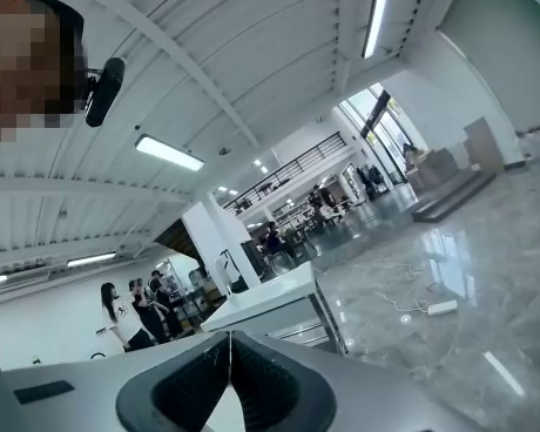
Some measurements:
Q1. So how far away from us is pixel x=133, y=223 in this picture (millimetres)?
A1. Approximately 3152 mm.

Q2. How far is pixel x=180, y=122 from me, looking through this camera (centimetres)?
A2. 198.4 cm.

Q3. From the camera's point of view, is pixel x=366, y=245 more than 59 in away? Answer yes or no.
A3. yes

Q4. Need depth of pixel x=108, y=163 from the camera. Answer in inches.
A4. Its depth is about 65.0 in.

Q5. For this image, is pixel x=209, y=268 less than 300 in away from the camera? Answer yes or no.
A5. yes

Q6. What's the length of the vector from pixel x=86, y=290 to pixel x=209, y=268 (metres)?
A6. It's about 3.177 m.

